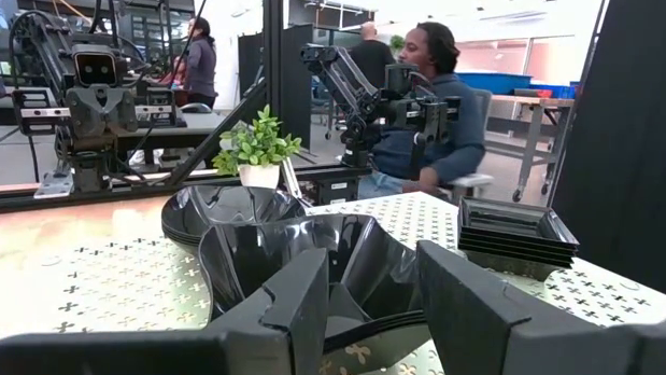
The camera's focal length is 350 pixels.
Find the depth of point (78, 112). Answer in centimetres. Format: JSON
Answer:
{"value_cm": 44.1}
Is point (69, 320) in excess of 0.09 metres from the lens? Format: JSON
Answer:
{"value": true}
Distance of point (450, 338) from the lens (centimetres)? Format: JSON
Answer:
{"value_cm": 8.0}
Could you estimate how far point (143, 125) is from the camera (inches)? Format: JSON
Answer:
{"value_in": 20.6}
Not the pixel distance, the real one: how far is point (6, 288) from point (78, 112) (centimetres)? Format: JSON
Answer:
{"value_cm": 21.9}
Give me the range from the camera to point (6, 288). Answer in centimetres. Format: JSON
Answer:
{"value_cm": 39.4}
